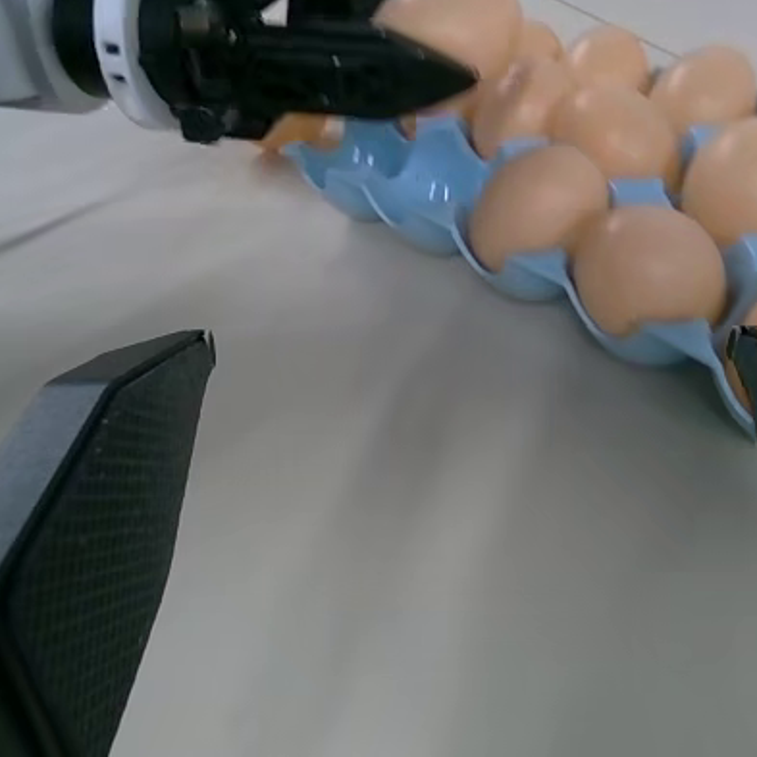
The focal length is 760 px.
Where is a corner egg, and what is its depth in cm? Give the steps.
Pixel: (646, 266)
Opposite edges: (575, 279), (721, 256)
Size in pixels = sqrt((721 - 575)^2 + (279 - 256)^2) = 148 px
Actual size: about 4.0 cm
Distance from the camera = focal length * actual size / size in pixels = 760 * 4.0 / 148 = 20.5 cm
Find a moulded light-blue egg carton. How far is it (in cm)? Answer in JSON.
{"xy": [393, 178], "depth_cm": 30.0}
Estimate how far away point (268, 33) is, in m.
0.235
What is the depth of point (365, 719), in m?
0.159
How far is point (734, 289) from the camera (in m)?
0.214
